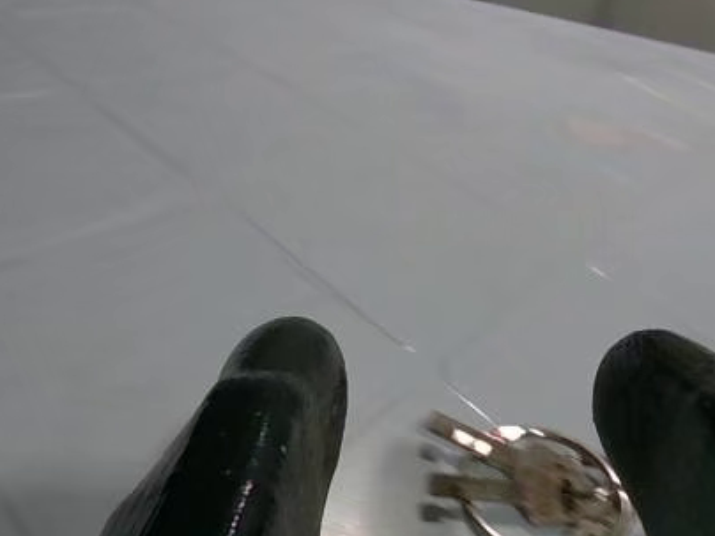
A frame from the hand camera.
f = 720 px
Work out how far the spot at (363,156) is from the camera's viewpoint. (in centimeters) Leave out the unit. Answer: 34.8
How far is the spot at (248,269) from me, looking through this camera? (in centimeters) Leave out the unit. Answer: 24.6
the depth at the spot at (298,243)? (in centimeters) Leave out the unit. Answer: 26.6
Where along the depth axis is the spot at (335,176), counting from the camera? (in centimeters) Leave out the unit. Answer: 32.2
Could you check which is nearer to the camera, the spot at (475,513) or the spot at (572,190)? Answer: spot at (475,513)
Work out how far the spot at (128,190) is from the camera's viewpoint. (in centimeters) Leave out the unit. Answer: 27.9
